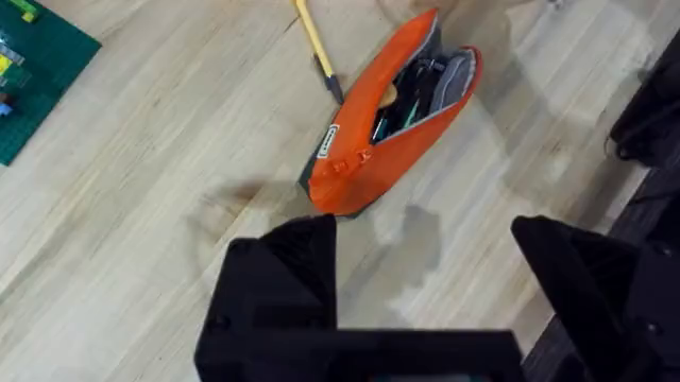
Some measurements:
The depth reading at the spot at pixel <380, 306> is 0.432 m.
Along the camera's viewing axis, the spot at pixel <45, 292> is 0.396 m out.
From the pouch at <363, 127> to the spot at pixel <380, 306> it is 0.205 m.
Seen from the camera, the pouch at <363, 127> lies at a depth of 0.344 m.
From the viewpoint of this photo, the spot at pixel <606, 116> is 0.477 m away.
